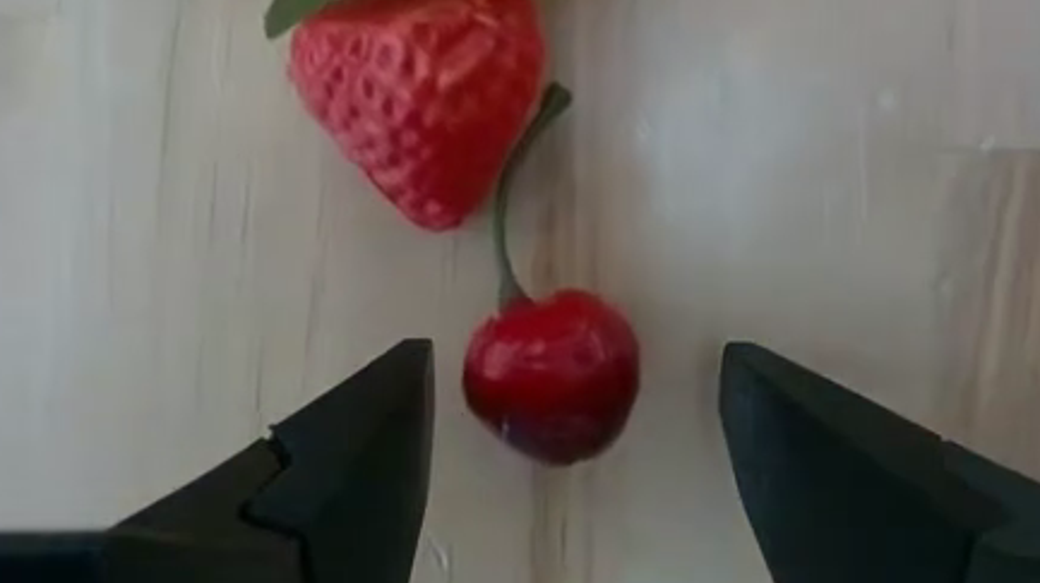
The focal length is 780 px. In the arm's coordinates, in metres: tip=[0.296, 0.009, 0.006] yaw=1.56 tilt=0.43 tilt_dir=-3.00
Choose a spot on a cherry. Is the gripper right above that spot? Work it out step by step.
Cherry: at (551, 375)
Where the gripper would land: (580, 373)
Offset right in the picture: about -0.003 m
Offset up in the picture: about 0.002 m
Picture right, in the arm's axes = (cos(yaw), sin(yaw)) = (cos(1.56), sin(1.56)) = (0.011, 1.000)
Picture up, in the arm's axes = (-sin(yaw), cos(yaw)) = (-1.000, 0.011)
Move = offset right * picture right + offset up * picture up = -0.003 * (0.011, 1.000) + 0.002 * (-1.000, 0.011) = (-0.002, -0.003) m
Goal = tip + move = (0.296, 0.009) + (-0.002, -0.003) = (0.294, 0.006) m
Distance to move = sqrt((-0.002)^2 + (-0.003)^2) = 0.004 m
Lined up (within 0.02 m)? 0.004 < 0.02, so yes
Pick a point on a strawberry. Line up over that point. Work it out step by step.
Strawberry: at (419, 87)
Where the gripper would land: (580, 373)
Offset right in the picture: about -0.018 m
Offset up in the picture: about 0.036 m
Picture right, in the arm's axes = (cos(yaw), sin(yaw)) = (cos(1.56), sin(1.56)) = (0.011, 1.000)
Picture up, in the arm's axes = (-sin(yaw), cos(yaw)) = (-1.000, 0.011)
Move = offset right * picture right + offset up * picture up = -0.018 * (0.011, 1.000) + 0.036 * (-1.000, 0.011) = (-0.036, -0.018) m
Goal = tip + move = (0.296, 0.009) + (-0.036, -0.018) = (0.260, -0.009) m
Distance to move = sqrt((-0.036)^2 + (-0.018)^2) = 0.040 m
Already lined up (within 0.02 m)? 0.040 >= 0.02, so no
